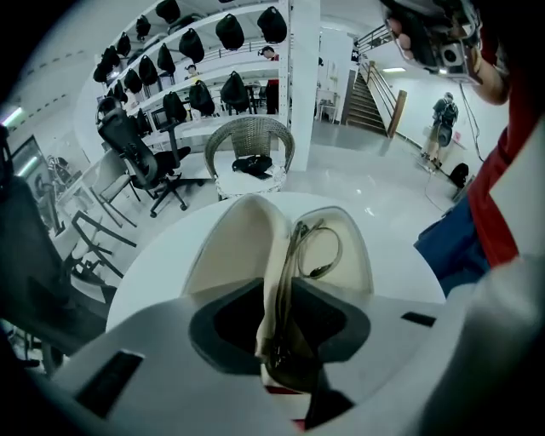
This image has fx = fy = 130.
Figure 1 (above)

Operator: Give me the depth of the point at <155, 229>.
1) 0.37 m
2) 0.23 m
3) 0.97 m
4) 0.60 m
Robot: 3)
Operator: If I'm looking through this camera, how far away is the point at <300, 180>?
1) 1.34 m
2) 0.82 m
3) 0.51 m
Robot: 1)
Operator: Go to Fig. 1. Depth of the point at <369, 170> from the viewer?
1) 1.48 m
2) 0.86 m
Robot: 1)
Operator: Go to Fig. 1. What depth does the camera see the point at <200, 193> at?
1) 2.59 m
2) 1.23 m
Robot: 2)
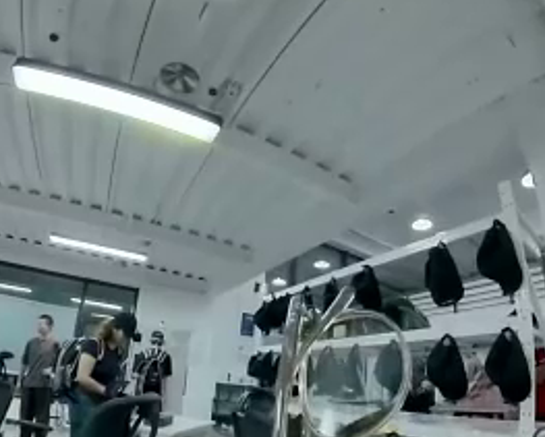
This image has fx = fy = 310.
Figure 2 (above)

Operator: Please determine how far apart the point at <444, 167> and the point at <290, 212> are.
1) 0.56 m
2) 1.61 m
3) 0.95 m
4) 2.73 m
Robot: 2)
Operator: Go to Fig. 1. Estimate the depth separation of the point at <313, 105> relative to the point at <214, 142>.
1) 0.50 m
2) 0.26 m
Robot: 2)
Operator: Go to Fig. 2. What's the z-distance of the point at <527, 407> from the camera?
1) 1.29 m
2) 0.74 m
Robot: 2)
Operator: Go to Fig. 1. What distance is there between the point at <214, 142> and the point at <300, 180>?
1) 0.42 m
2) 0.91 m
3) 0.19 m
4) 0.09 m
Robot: 2)
